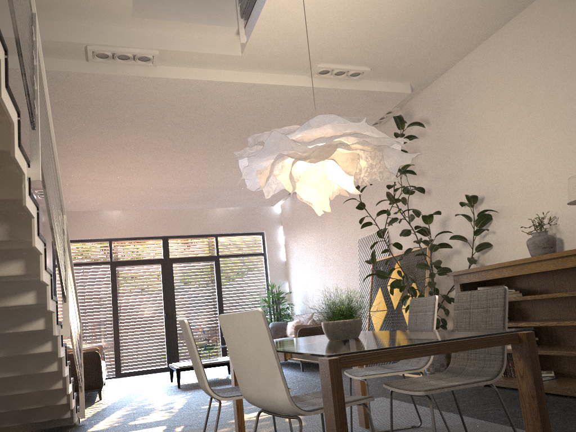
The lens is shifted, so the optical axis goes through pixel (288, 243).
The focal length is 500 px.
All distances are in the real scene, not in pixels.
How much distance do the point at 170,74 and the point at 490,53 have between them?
3.34 meters

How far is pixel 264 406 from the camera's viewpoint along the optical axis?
229 centimetres

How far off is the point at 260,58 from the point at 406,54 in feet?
5.22

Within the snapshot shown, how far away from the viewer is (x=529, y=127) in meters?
4.78

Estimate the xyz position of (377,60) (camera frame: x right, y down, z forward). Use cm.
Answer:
(98, -201, 546)

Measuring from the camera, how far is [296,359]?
2402 millimetres

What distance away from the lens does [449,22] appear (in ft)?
15.9

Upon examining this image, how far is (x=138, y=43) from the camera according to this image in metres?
4.75

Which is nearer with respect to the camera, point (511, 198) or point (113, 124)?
point (511, 198)

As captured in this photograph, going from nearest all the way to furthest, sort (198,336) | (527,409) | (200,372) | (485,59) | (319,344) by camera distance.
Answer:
(527,409)
(319,344)
(200,372)
(485,59)
(198,336)

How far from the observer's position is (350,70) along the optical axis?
5543 mm

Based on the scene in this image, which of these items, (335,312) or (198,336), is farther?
(198,336)

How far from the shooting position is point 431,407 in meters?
2.37

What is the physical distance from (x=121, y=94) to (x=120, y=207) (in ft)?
16.7

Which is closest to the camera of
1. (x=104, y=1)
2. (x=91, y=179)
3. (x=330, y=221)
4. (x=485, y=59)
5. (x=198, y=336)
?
(x=104, y=1)

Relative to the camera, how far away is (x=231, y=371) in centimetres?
350

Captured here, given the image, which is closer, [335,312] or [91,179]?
[335,312]

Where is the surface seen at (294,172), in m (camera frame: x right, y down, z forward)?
(0.04, -0.45, 3.17)

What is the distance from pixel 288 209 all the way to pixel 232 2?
262 inches

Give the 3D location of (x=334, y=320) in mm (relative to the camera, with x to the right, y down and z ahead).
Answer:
(267, 440, 2831)

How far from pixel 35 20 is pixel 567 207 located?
434 centimetres

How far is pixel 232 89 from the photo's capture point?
18.1 ft

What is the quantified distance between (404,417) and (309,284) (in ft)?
21.2
